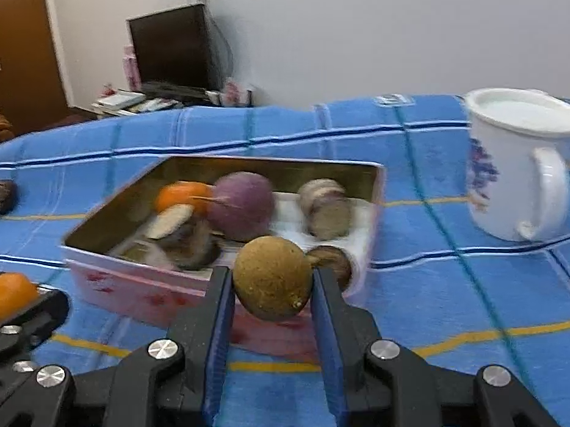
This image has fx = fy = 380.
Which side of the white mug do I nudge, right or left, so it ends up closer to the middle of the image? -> right
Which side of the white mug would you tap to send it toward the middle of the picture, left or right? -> right
